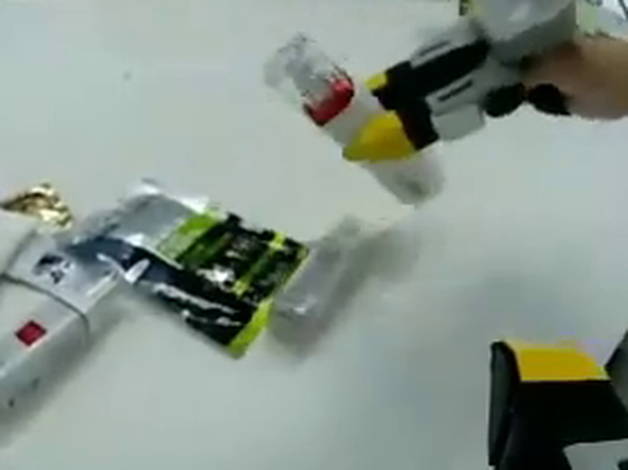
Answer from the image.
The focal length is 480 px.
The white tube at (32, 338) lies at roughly 0.214 m from the camera.
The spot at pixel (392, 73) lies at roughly 0.343 m from the camera.
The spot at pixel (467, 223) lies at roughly 0.443 m from the camera.
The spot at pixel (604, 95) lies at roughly 0.263 m from the camera.
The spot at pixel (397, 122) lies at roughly 0.298 m from the camera.
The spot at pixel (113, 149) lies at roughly 0.418 m from the camera.
